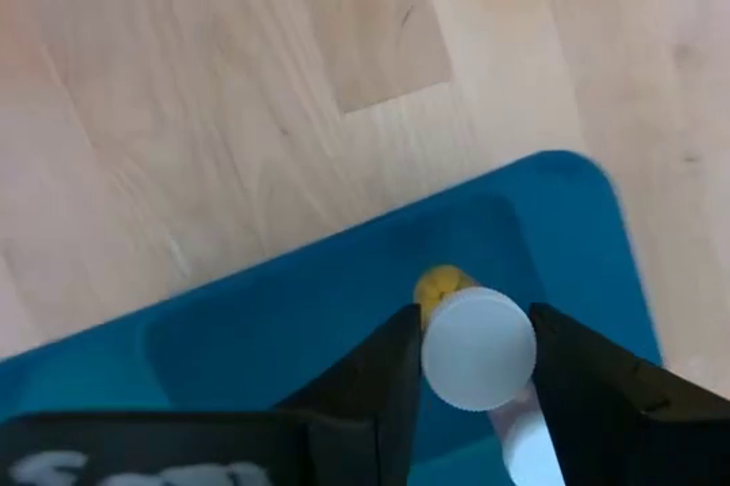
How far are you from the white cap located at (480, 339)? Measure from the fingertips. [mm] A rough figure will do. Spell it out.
Fourteen millimetres
